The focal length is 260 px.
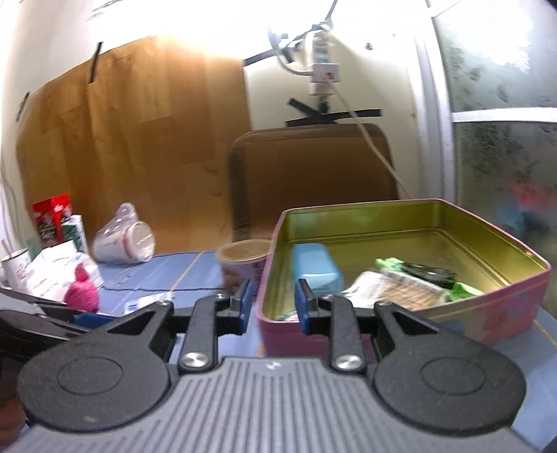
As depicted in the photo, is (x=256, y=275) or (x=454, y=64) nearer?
(x=256, y=275)

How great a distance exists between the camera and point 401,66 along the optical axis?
1.654 feet

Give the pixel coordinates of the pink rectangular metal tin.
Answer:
(487, 320)

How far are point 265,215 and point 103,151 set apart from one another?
1.464 feet

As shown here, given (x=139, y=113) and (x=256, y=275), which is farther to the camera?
(x=139, y=113)

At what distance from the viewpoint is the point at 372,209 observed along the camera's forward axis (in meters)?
0.439

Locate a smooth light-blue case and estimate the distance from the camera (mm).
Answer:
[315,270], 288 mm

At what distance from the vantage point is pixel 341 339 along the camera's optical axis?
2.62 inches

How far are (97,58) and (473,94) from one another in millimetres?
902

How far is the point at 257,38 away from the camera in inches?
19.08

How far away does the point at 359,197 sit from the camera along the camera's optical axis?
0.544 m

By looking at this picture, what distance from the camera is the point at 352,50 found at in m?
0.499

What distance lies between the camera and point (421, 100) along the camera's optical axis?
50.0 cm

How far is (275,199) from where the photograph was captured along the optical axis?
551 millimetres

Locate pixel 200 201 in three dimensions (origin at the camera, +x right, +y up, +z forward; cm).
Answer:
(-16.3, 5.3, 58.8)

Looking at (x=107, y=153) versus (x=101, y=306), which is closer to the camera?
(x=101, y=306)

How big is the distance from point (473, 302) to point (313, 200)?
0.422 metres

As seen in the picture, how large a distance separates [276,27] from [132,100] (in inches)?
15.16

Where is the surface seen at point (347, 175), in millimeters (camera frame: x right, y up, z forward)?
(165, 105, 535)
